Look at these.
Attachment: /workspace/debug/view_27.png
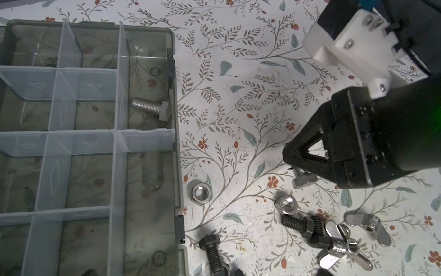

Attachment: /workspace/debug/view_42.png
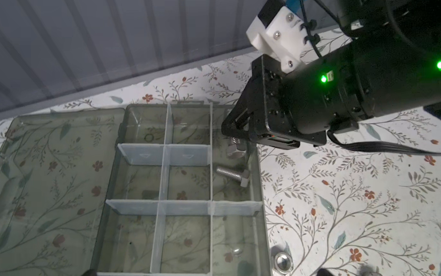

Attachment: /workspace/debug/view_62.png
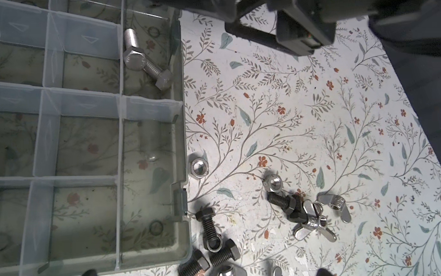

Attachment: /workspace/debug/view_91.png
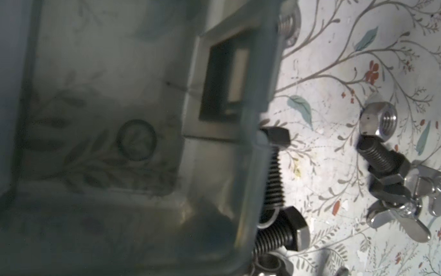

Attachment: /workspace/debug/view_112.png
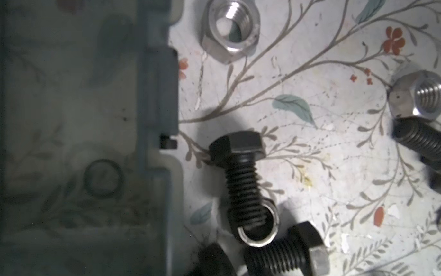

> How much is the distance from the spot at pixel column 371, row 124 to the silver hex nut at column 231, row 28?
9.2 cm
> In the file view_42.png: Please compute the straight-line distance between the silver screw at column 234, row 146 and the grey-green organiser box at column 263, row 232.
13.2 cm
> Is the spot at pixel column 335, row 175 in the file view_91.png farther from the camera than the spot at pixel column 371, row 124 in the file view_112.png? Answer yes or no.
Yes
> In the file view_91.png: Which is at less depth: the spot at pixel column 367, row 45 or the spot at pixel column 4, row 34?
The spot at pixel column 4, row 34
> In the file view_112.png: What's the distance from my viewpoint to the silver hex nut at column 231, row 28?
10.9 cm
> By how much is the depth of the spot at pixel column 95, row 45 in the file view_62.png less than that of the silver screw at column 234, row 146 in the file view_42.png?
10.5 cm
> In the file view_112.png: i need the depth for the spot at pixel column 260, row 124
11.0 cm
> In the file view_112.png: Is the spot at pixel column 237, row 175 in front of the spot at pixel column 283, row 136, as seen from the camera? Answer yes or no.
Yes
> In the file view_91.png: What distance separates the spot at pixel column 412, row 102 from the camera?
20.0 cm
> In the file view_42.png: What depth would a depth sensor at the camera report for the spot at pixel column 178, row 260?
26.5 cm
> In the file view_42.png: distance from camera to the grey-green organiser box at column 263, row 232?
26.1 cm
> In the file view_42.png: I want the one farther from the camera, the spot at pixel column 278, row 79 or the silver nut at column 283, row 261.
The silver nut at column 283, row 261
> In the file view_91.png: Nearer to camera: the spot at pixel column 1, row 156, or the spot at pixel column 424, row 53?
The spot at pixel column 1, row 156
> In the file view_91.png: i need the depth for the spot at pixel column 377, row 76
17.1 cm
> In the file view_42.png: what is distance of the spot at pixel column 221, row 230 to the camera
29.0 cm
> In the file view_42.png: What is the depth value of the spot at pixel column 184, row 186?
31.8 cm
